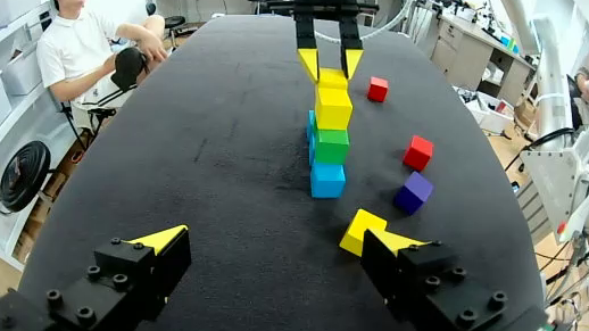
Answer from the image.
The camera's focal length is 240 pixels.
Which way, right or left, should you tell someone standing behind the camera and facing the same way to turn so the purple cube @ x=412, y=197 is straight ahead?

right

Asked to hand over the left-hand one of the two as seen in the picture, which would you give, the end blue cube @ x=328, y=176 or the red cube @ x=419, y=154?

the end blue cube

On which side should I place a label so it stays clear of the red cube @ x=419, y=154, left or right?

left

